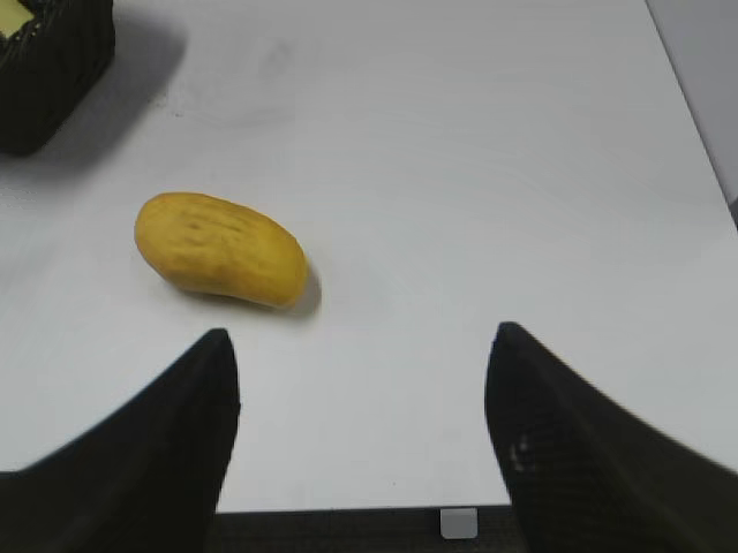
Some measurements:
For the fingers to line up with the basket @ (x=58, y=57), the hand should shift 204mm to the left.
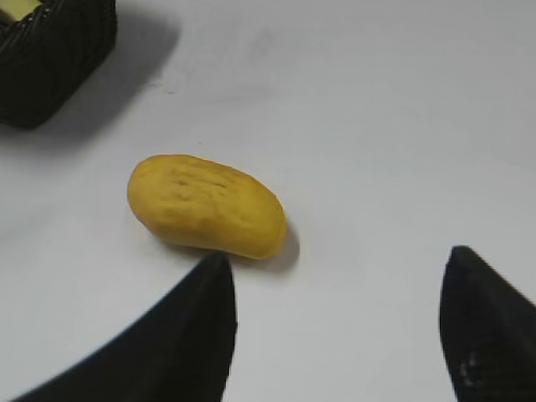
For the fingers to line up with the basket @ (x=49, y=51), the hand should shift 213mm to the left.
